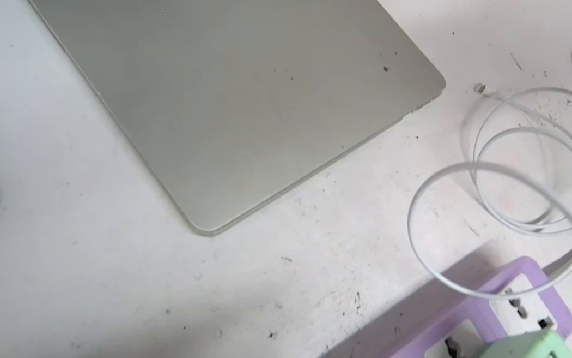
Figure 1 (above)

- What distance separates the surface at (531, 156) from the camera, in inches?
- About 10.6 in
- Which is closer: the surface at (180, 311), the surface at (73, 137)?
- The surface at (180, 311)
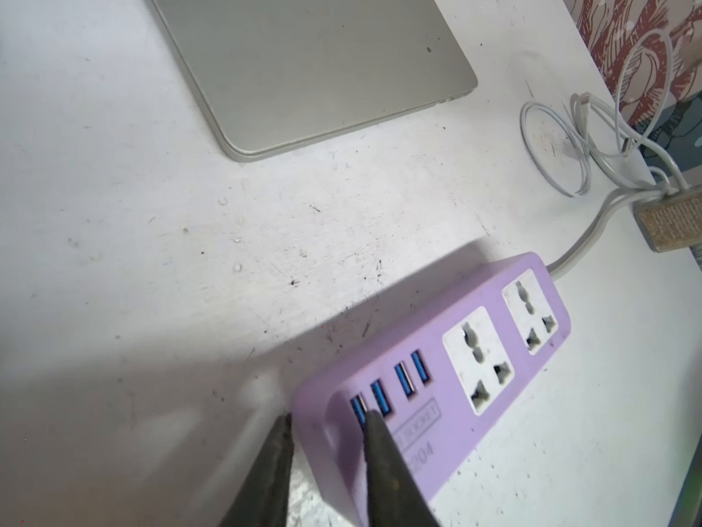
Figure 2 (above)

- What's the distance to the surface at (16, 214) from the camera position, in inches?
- About 3.5 in
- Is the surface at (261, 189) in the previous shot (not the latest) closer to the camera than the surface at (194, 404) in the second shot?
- No
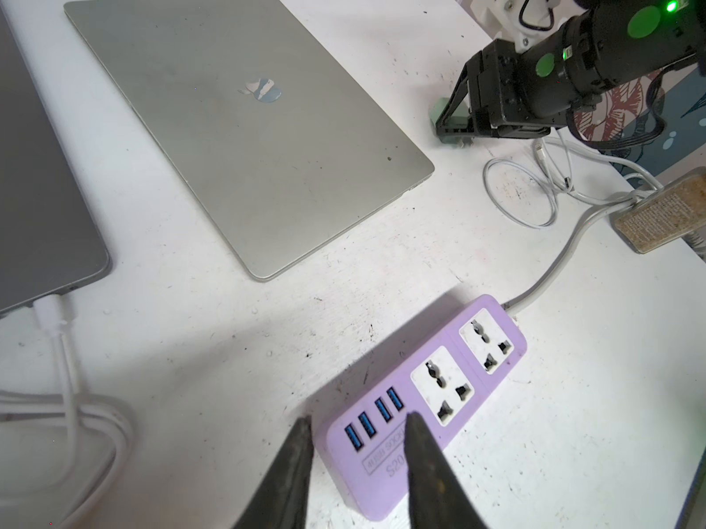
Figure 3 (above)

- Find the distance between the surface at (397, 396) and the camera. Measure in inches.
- About 6.9 in
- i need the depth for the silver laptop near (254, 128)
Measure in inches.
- About 10.0 in
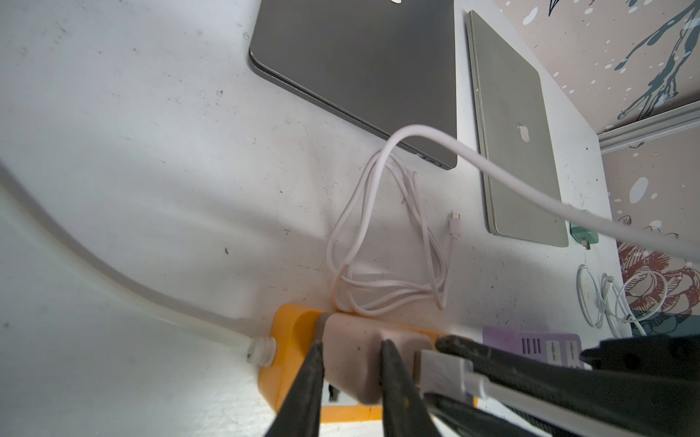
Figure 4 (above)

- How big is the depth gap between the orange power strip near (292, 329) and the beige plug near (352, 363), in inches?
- About 1.2 in
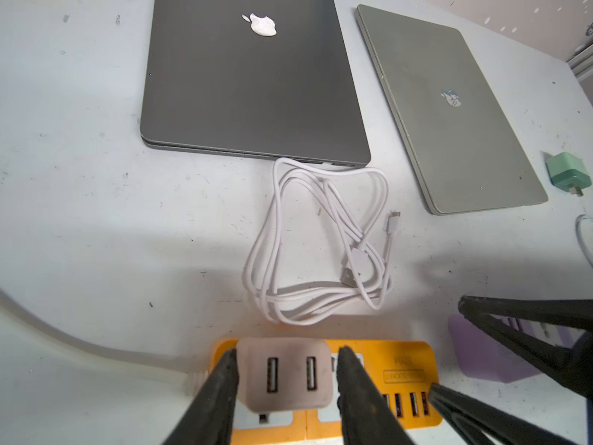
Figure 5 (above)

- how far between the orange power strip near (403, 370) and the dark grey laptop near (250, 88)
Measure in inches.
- About 9.8 in
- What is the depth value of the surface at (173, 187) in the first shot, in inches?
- About 7.9 in
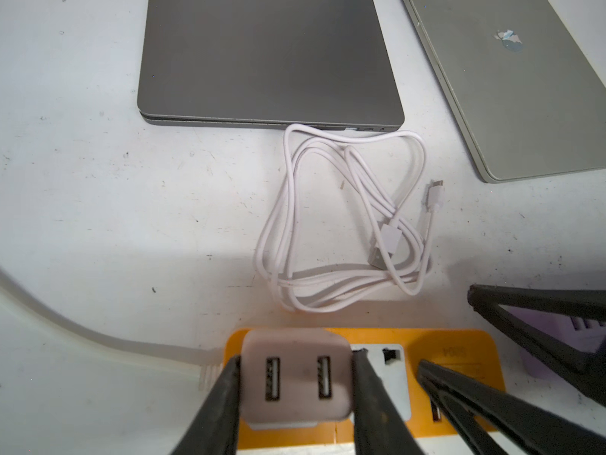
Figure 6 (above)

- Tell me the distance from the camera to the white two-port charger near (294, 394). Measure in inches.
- About 3.2 in
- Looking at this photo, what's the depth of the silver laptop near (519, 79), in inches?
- About 10.7 in
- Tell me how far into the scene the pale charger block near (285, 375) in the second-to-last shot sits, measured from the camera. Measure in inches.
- About 3.8 in
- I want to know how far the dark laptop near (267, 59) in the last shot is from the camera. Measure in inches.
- About 8.2 in
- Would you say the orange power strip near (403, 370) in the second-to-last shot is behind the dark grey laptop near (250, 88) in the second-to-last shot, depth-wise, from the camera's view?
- No
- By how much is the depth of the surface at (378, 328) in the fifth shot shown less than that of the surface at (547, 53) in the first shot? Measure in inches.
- 5.0 in
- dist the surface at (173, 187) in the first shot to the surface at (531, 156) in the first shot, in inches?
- About 10.4 in
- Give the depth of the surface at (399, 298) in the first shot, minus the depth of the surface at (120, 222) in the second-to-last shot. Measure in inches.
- 1.1 in
